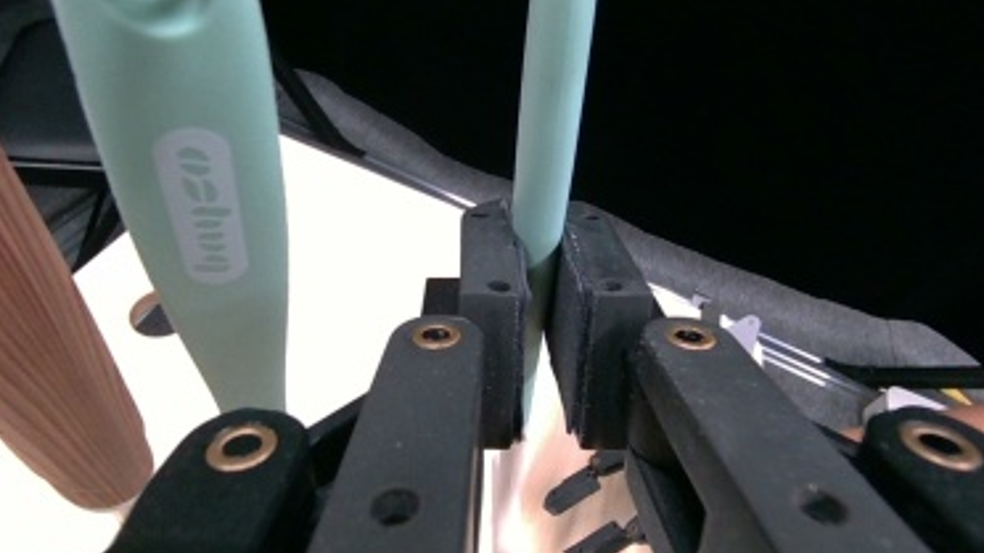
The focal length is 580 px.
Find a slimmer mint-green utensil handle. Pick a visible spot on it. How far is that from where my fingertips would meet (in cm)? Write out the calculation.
Where the fingertips would meet: pixel (542, 262), depth: about 11.2 cm
Slimmer mint-green utensil handle: pixel (162, 38), depth: about 4.9 cm
Forward = object depth - fingertip depth = 4.9 - 11.2 = -6.3 cm
Right of the fingertips: about -3.8 cm
Down from the fingertips: about -2.0 cm
Straight-line distance = sqrt(forward^2 + right^2 + down^2) = sqrt((-6.3)^2 + (-3.8)^2 + (-2.0)^2) = 7.6 cm
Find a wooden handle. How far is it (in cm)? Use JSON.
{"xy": [22, 361], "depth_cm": 7.7}
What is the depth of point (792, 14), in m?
1.037
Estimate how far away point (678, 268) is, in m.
1.507
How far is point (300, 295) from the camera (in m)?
0.515
